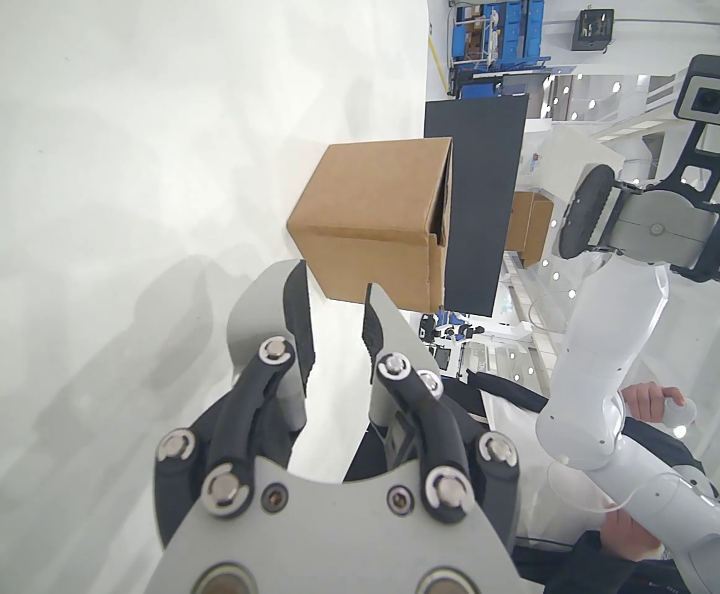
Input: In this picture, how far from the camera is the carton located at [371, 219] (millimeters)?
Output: 155
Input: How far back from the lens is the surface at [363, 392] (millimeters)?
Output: 379
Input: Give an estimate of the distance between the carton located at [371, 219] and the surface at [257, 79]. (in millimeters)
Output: 86
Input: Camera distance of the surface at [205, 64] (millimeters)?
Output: 104
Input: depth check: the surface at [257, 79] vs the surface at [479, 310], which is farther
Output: surface at [479, 310]
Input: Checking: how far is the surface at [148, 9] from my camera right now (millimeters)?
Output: 81
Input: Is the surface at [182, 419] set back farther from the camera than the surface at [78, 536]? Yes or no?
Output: Yes
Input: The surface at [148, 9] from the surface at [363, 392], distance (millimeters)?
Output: 374
